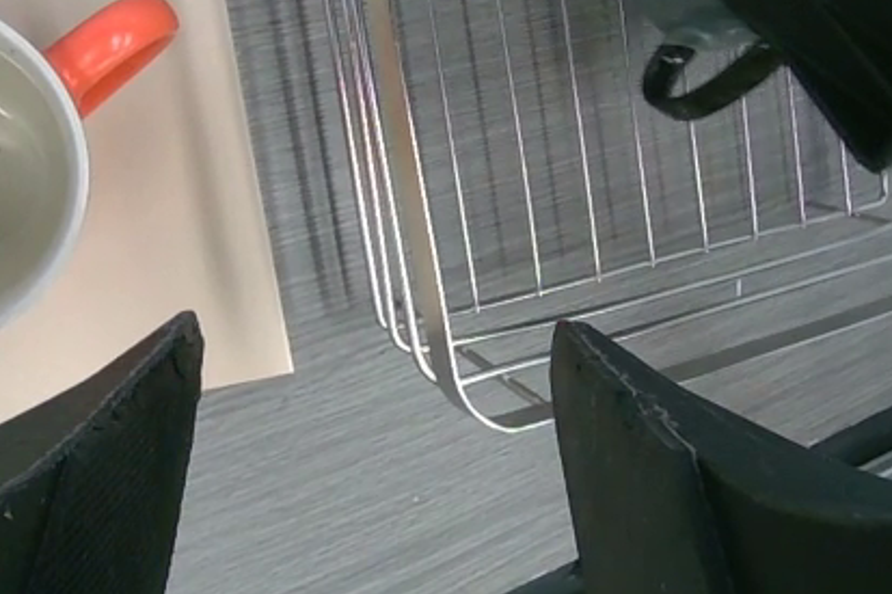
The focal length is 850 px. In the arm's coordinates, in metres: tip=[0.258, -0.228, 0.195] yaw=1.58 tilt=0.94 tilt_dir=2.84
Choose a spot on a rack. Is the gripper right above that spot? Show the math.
Rack: pixel (528, 199)
Going straight down, the gripper lands at: (207, 283)
Offset right in the image ≈ 0.139 m
Offset up in the image ≈ 0.032 m
Image right, in the arm's axes = (cos(yaw), sin(yaw)) = (cos(1.58), sin(1.58)) = (-0.009, 1.000)
Image up, in the arm's axes = (-sin(yaw), cos(yaw)) = (-1.000, -0.009)
Move = offset right * image right + offset up * image up = 0.139 * (-0.009, 1.000) + 0.032 * (-1.000, -0.009) = (-0.033, 0.139) m
Target = tip + move = (0.258, -0.228) + (-0.033, 0.139) = (0.225, -0.089) m
Length of the move = sqrt((-0.033)^2 + 0.139^2) = 0.143 m
Lined up (within 0.02 m)? 0.143 >= 0.02, so no
